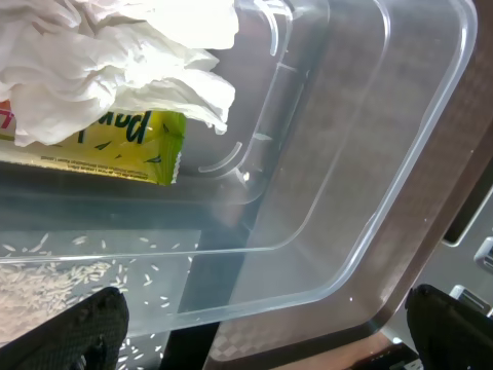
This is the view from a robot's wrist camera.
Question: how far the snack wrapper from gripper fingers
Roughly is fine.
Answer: 4 inches

